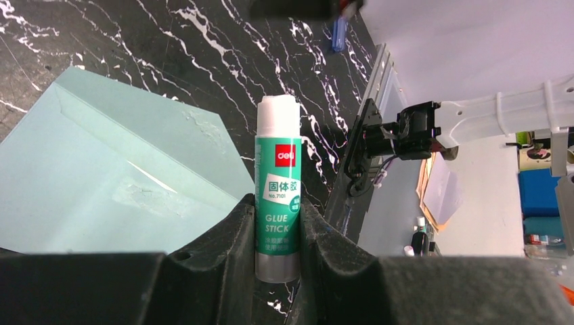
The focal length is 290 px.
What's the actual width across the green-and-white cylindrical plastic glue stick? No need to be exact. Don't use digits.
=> two centimetres
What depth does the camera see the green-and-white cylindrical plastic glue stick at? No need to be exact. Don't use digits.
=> eleven centimetres
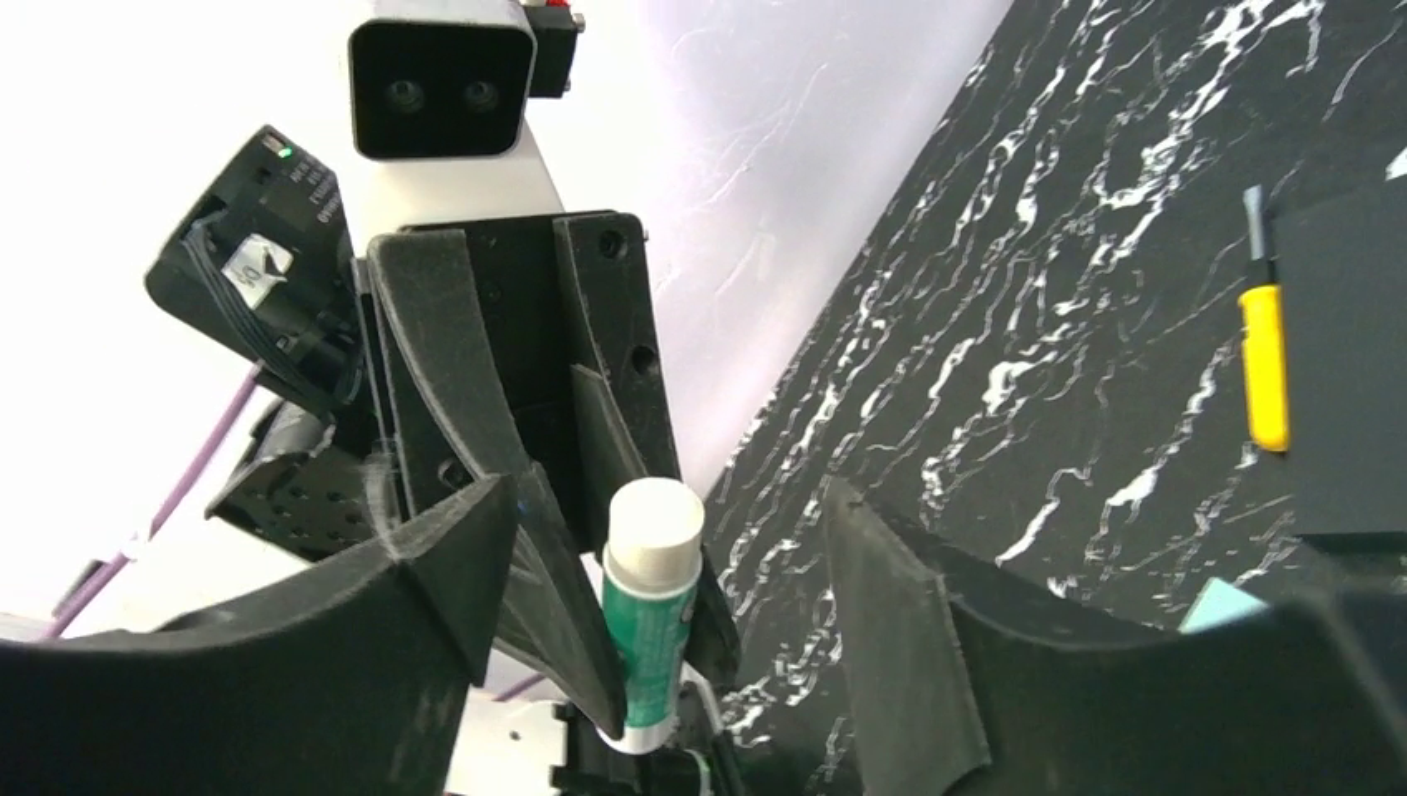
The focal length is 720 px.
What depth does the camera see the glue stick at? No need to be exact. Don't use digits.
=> thirteen centimetres
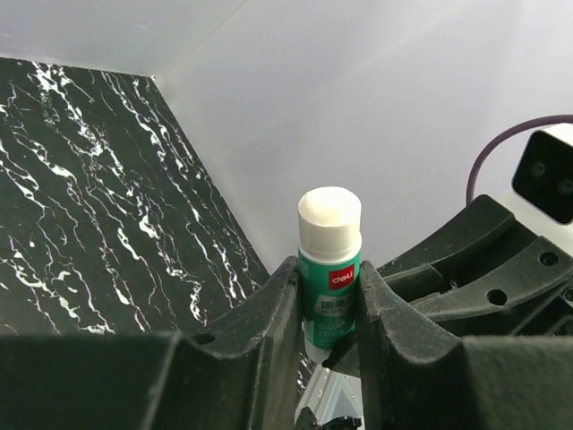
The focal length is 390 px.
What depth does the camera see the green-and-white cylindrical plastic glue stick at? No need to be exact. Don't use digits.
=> eleven centimetres
